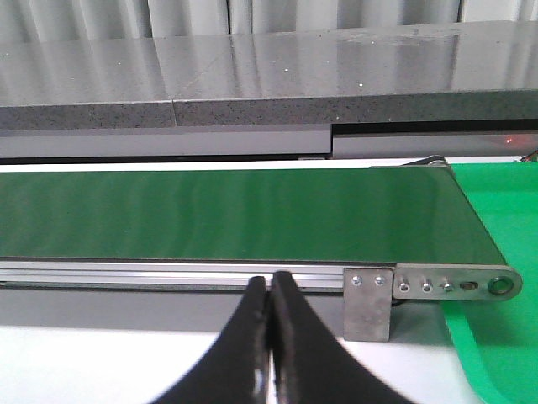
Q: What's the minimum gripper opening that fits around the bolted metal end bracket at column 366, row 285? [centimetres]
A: 3.3 centimetres
